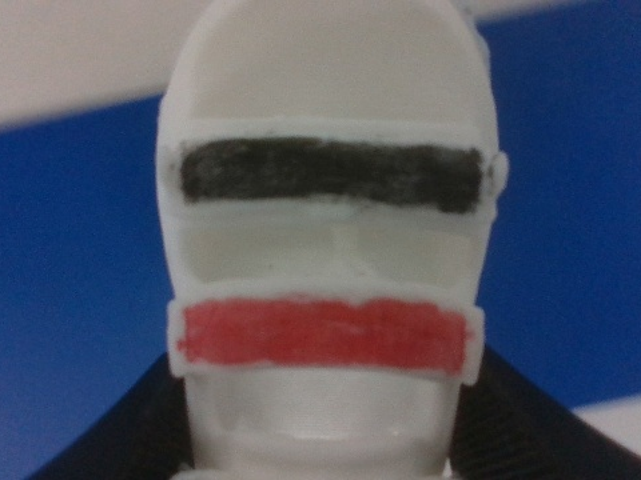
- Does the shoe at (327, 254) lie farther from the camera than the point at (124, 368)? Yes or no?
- No.
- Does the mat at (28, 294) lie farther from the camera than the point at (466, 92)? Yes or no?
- Yes.
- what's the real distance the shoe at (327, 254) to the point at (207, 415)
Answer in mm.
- The distance of the shoe at (327, 254) from the point at (207, 415) is about 31 millimeters.
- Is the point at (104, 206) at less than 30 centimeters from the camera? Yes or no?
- Yes.
